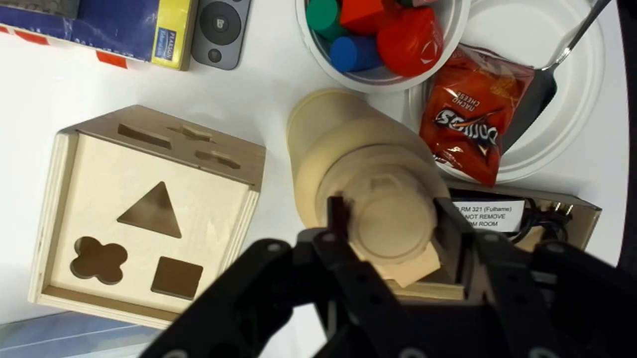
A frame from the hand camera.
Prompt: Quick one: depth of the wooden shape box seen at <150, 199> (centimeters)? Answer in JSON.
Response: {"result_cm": 27.7}

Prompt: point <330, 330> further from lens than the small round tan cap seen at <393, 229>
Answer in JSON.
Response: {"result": false}

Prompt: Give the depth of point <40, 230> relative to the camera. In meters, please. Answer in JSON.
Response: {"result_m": 0.264}

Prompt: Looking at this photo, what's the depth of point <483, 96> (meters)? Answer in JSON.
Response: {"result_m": 0.352}

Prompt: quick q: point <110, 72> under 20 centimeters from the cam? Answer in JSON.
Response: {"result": false}

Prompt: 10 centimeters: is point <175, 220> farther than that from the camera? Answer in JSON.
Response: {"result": true}

